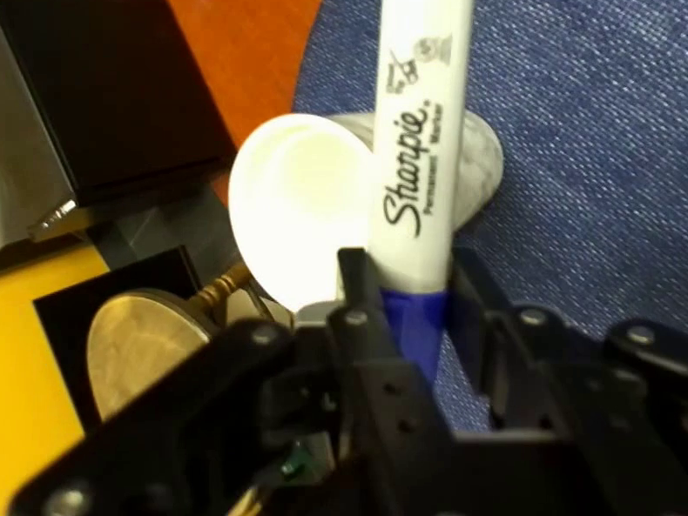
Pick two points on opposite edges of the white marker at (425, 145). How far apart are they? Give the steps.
Physical size ≈ 2.0 cm
Edges: (374, 141), (460, 148)
Apparent size = √((460 - 374)² + (148 - 141)²) = 86 px
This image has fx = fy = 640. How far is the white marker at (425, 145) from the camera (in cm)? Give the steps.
Depth = focal length × physical size / apparent size = 640 × 2.0 / 86 = 14.9 cm
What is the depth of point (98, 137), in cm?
116.6
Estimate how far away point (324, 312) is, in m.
0.14
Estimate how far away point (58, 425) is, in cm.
137.7
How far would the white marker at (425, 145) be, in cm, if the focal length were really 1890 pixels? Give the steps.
Depth = focal length × physical size / apparent size = 1890 × 2.0 / 86 = 44.0 cm
